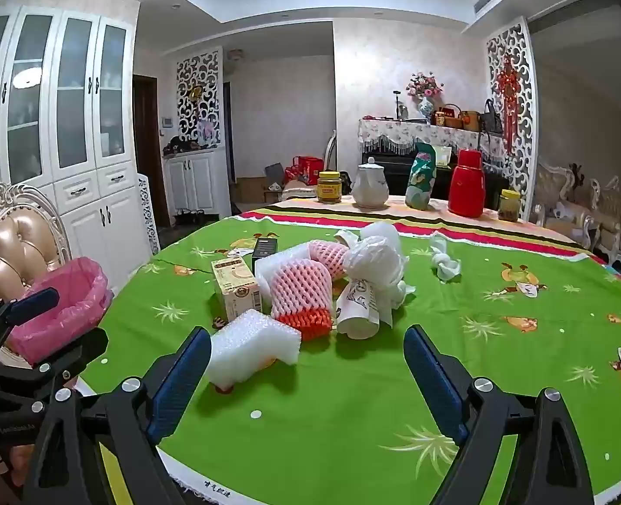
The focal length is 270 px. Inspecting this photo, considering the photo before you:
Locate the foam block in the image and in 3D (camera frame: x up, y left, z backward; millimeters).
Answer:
(254, 346), at (-91, 55, -246)

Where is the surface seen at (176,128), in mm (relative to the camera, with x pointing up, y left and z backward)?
(1798, 1911, -3217)

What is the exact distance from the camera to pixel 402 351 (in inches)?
11.42

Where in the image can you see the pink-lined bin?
(65,307)

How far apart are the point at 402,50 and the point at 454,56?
62.1 cm

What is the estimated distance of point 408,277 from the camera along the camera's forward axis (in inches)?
17.98

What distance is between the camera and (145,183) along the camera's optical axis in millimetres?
1979

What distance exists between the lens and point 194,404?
219mm

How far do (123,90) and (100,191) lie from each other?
829 mm

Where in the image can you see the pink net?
(302,285)

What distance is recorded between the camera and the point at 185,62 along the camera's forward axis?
2801 mm

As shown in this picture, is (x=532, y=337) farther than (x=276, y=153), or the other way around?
(x=276, y=153)

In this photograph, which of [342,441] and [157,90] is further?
[157,90]

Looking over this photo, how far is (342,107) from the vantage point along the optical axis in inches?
102.19

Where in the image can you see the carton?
(236, 287)

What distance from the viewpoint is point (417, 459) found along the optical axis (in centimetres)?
16.2

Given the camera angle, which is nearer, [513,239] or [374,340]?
[374,340]

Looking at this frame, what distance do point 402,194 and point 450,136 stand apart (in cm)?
81.3

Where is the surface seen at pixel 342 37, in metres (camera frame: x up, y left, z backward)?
(2.381, -0.358, -2.255)

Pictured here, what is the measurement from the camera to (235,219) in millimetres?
796

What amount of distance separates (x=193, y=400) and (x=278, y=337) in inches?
4.47
